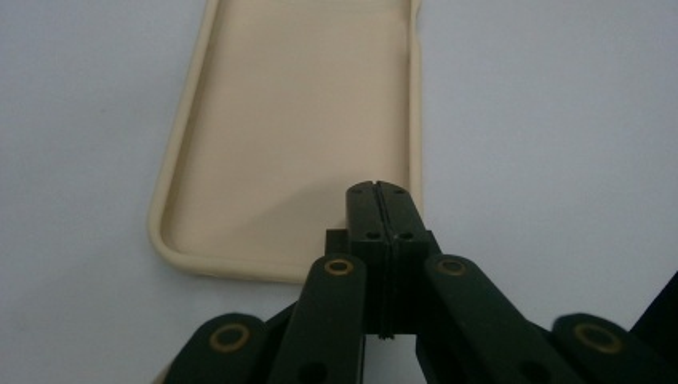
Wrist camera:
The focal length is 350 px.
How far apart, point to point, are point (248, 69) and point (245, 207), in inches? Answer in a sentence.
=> The Euclidean distance from point (248, 69) to point (245, 207) measures 2.3 in.
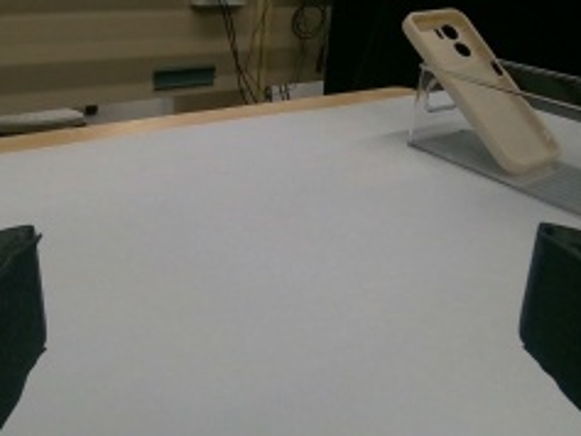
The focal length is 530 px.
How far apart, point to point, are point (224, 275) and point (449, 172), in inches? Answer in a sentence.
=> The Euclidean distance from point (224, 275) to point (449, 172) measures 9.7 in.
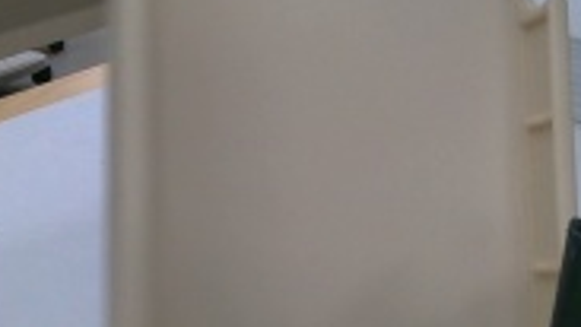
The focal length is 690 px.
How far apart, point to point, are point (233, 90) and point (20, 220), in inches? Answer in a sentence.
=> The Euclidean distance from point (233, 90) to point (20, 220) measures 9.4 in.
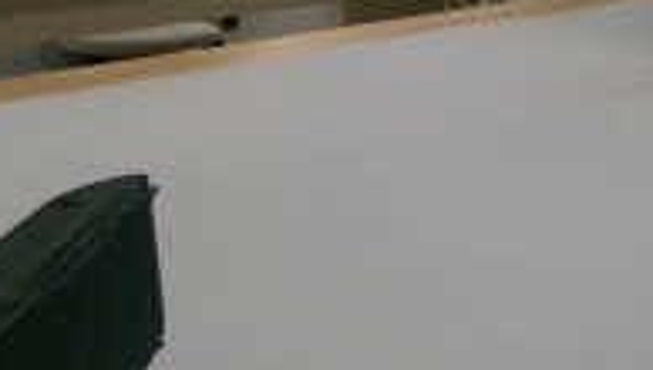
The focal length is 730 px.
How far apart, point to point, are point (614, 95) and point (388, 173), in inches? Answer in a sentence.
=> The Euclidean distance from point (614, 95) to point (388, 173) measures 6.5 in.
